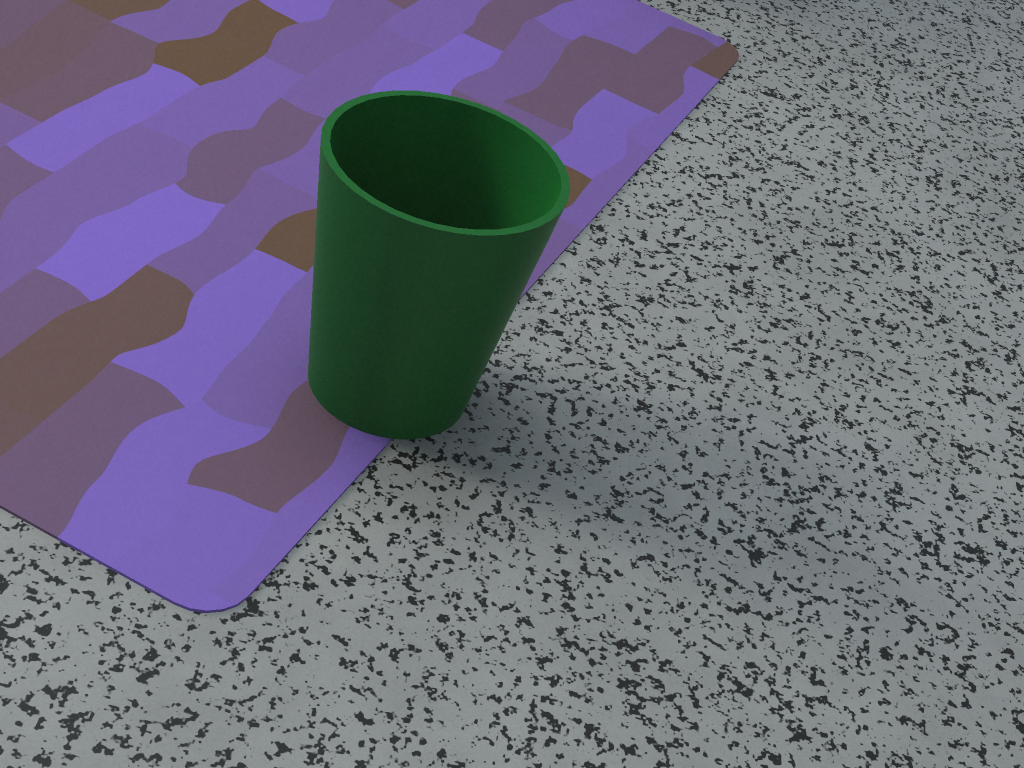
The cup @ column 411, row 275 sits 52 cm from the camera.
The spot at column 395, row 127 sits 57 cm from the camera.
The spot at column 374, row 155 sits 57 cm from the camera.
